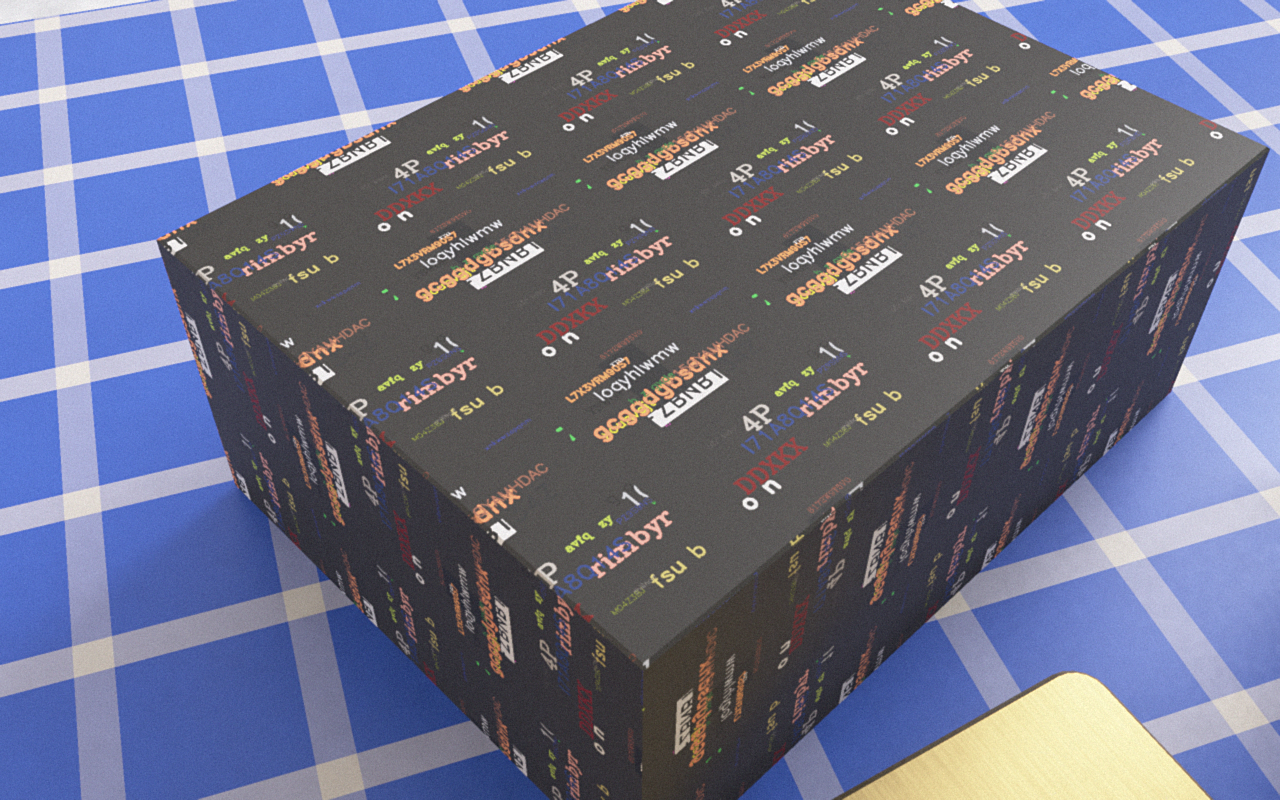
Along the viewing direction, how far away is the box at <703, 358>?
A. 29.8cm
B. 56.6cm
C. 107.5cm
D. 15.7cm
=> A.
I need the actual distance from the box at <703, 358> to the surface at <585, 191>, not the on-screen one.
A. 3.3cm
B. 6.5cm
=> B.
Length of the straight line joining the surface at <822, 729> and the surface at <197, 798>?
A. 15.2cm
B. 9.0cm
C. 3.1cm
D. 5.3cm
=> A.
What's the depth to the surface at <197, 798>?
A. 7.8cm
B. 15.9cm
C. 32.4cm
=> C.
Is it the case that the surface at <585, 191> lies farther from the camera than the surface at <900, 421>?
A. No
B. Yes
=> B.
